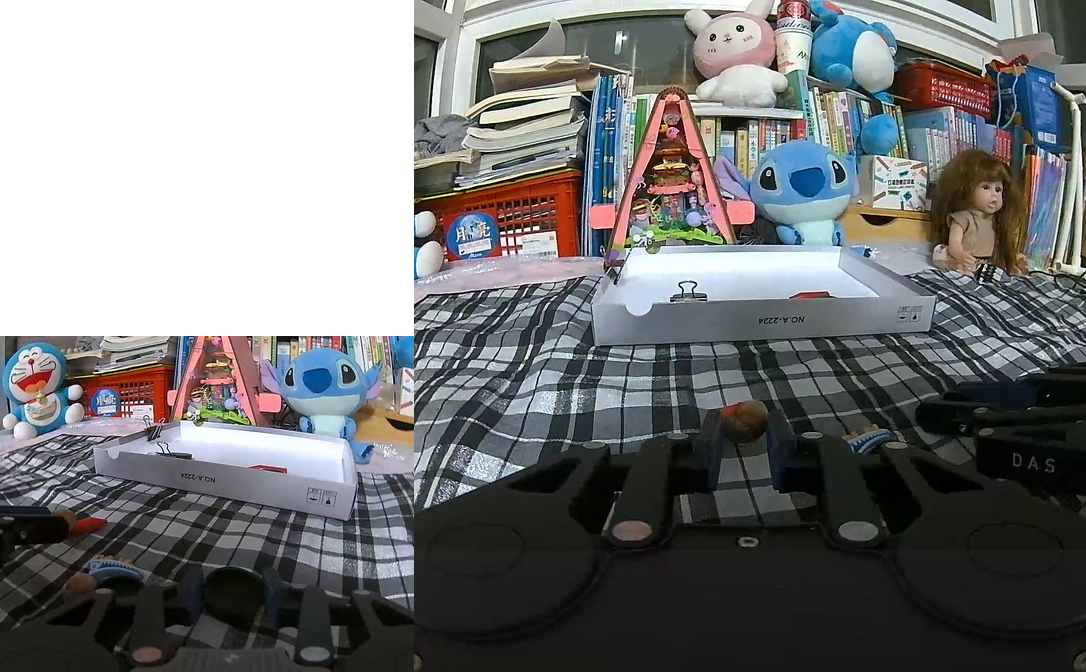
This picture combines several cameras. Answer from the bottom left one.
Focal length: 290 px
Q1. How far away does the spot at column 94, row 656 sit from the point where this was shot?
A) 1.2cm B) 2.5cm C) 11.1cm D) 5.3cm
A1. D

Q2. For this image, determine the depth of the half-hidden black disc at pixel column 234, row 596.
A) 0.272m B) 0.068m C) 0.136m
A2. C

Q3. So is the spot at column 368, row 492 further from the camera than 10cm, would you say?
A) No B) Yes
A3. B

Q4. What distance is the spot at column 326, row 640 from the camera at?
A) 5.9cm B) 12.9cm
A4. A

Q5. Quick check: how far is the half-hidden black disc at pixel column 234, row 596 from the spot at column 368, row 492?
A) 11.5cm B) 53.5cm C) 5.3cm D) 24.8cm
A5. D

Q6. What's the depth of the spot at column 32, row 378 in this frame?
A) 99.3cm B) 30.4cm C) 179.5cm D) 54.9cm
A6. D

